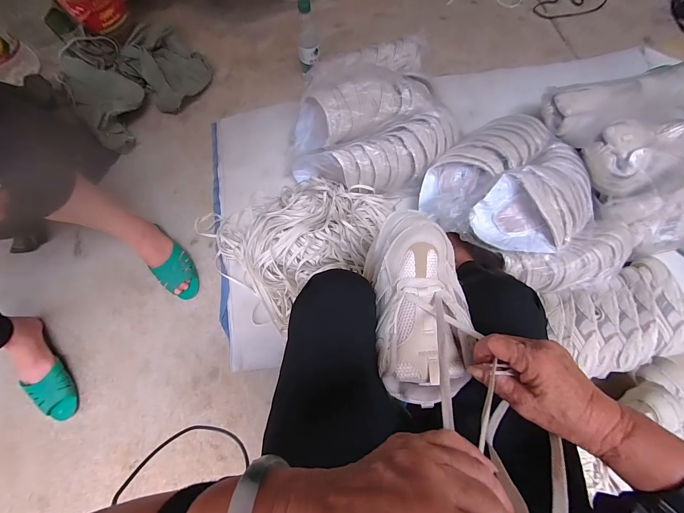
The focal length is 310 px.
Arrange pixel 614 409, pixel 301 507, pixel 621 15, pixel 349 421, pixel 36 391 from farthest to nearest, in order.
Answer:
pixel 621 15 → pixel 36 391 → pixel 349 421 → pixel 614 409 → pixel 301 507

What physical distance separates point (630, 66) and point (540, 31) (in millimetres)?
307

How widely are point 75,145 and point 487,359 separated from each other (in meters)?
1.21

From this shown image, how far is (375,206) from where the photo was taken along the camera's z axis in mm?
773

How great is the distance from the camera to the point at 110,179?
2.940ft

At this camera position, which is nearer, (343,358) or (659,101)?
(343,358)

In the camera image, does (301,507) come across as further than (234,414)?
No

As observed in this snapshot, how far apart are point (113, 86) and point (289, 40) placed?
1.891 feet

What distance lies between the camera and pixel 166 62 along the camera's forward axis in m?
0.95

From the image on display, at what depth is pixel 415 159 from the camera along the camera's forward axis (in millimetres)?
766

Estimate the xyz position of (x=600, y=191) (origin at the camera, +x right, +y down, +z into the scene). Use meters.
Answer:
(0.627, -0.157, 0.746)

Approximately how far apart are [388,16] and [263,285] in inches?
40.39

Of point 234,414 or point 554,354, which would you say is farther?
point 234,414

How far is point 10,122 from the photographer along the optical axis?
74.6 centimetres

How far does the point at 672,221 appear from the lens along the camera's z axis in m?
0.69

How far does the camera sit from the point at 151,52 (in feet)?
3.22

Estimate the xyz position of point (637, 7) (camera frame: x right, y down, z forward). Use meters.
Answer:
(1.038, -0.875, 1.082)

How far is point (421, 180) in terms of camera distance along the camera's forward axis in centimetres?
81.7

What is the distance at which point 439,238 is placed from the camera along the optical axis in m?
0.40

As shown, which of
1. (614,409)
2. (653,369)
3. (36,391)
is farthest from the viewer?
(36,391)

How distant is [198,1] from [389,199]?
101.0cm

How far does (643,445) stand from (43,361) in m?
1.08

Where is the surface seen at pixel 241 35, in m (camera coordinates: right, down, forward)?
(-0.345, -0.760, 1.057)
